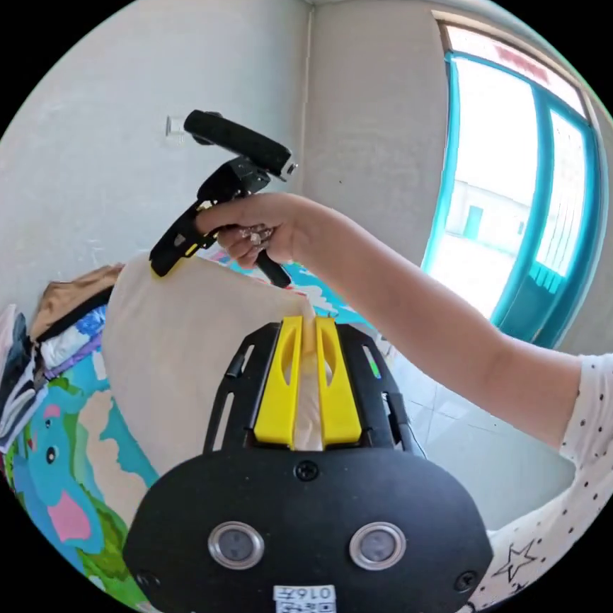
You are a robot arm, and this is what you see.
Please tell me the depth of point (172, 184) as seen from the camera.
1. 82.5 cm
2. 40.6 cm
1
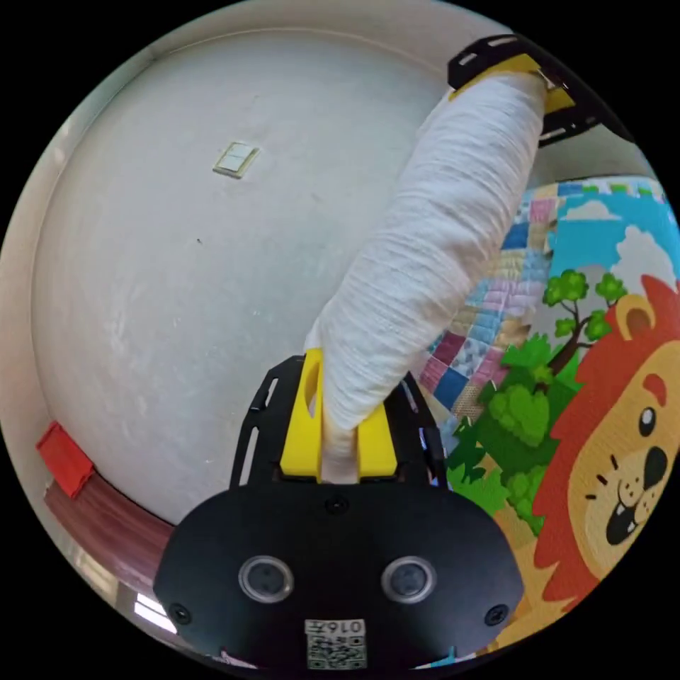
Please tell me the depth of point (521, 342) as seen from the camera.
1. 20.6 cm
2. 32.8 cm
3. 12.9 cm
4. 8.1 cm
2
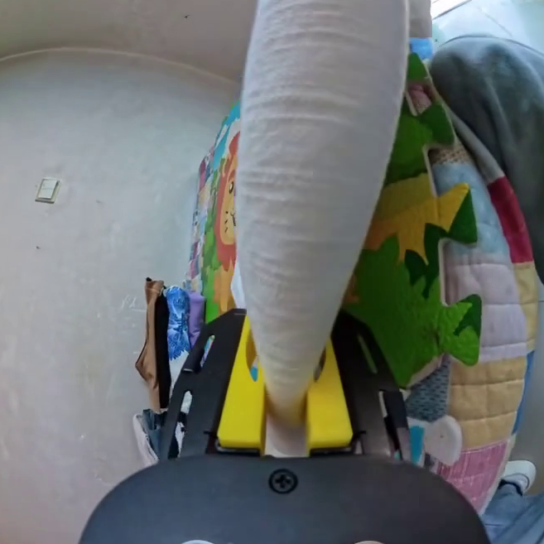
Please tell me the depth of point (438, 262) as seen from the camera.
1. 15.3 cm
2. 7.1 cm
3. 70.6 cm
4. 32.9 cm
1
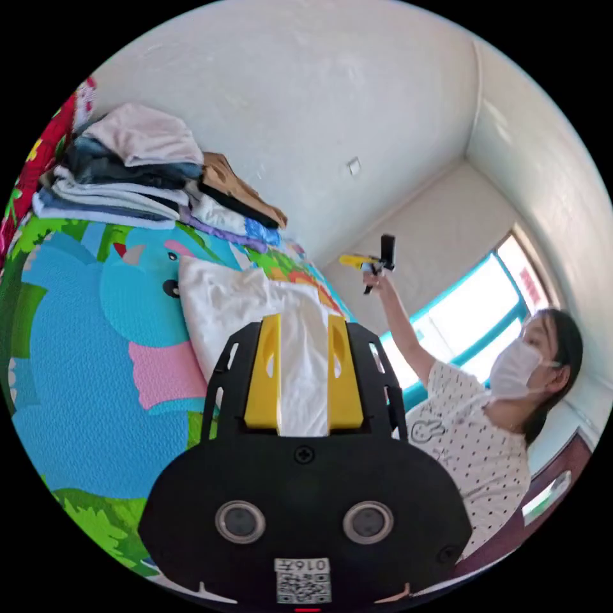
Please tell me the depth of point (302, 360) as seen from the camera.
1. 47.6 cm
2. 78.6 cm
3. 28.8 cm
1
